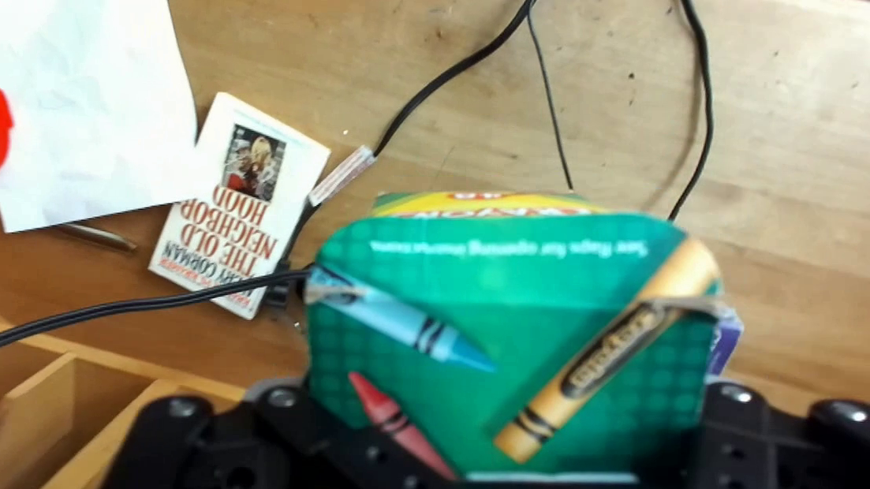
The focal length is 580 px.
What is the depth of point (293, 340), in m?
0.555
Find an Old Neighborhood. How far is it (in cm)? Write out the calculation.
Pixel: (242, 209)
Edge pixels: (203, 288), (275, 119)
Span in the image = sqrt((275 - 203)^2 + (288 - 119)^2) = 184 px
Actual span ≈ 16.9 cm
Depth = focal length * actual span / span in the image = 580 * 16.9 / 184 = 53.3 cm
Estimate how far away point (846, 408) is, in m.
0.112
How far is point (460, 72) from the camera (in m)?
0.469
